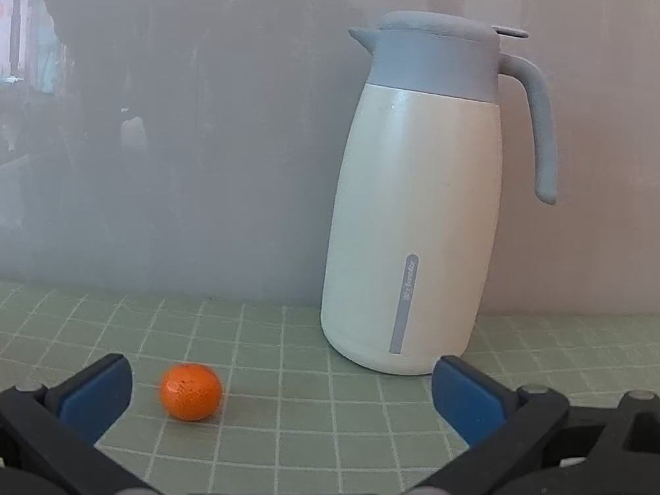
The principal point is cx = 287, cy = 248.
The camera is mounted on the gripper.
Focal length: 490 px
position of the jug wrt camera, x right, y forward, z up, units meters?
[0.092, 0.331, 0.035]
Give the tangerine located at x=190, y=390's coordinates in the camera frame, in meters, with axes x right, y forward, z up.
[-0.060, 0.297, -0.092]
